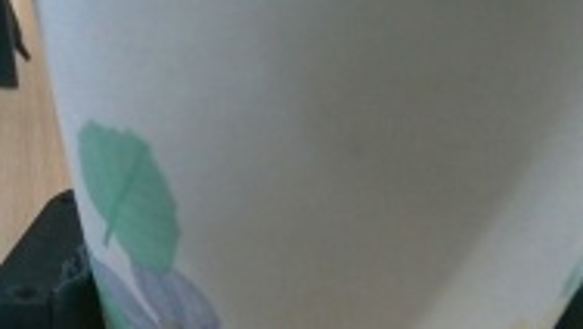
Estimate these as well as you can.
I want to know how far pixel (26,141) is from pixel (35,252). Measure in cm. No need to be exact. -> 22
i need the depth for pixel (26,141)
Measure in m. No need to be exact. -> 0.29
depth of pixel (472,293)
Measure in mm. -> 58
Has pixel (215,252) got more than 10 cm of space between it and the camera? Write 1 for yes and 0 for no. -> 0
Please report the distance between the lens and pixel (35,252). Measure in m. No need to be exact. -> 0.08
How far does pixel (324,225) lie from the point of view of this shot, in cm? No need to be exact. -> 5
